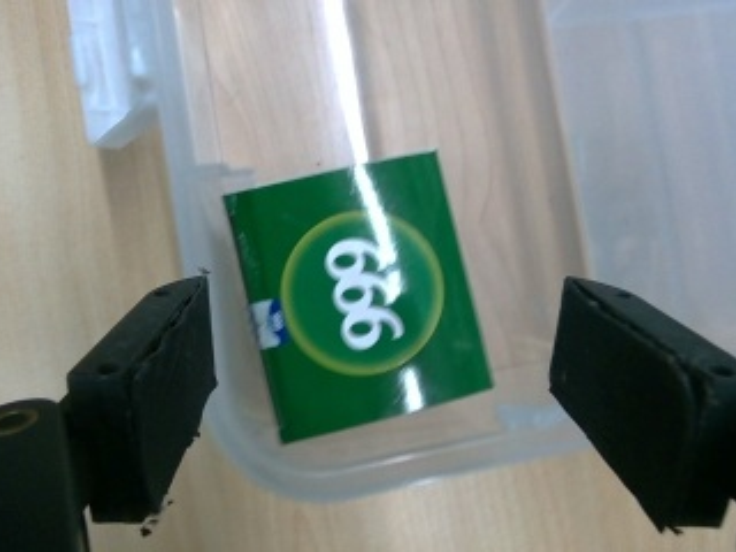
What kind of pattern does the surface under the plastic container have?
Light wood grain
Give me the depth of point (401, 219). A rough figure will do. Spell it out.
Seventeen centimetres.
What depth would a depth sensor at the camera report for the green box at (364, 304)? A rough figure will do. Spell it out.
Seventeen centimetres.
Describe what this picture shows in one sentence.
A green box marked 999 lies inside a clear plastic container on a light wood-grain surface, with black gripper fingers on either side.
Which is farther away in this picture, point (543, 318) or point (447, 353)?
Point (543, 318).
